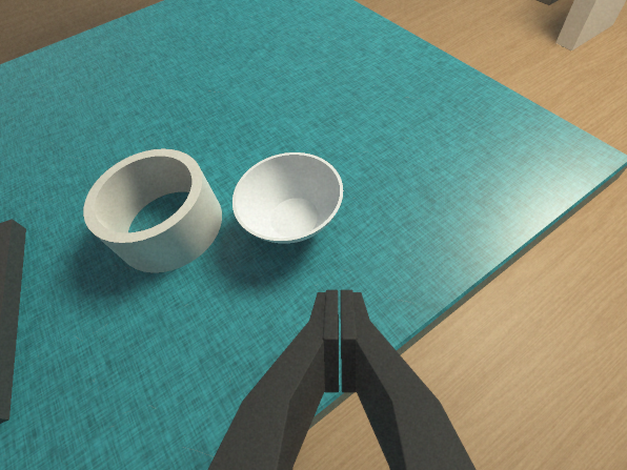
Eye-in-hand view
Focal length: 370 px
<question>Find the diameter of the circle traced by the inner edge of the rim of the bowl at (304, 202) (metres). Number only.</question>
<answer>0.081</answer>
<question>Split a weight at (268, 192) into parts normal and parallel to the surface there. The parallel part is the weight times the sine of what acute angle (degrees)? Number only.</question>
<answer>53</answer>
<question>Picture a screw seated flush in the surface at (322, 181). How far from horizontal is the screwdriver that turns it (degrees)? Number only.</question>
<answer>32</answer>
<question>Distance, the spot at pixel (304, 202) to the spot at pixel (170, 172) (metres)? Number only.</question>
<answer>0.121</answer>
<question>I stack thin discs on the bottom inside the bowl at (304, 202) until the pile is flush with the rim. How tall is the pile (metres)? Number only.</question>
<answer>0.033</answer>
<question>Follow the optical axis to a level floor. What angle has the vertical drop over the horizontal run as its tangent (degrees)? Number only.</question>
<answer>57</answer>
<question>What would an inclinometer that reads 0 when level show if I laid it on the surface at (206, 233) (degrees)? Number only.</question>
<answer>90</answer>
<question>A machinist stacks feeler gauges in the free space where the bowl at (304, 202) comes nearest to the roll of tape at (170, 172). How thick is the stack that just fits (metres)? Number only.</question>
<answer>0.023</answer>
